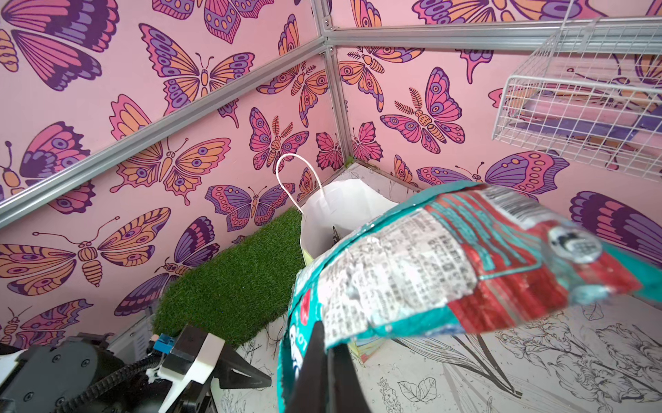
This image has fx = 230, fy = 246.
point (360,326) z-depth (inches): 2.8
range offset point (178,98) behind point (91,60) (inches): 4.0
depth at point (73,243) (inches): 19.9
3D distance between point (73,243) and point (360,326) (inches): 27.8
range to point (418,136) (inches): 25.6
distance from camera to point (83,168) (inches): 17.6
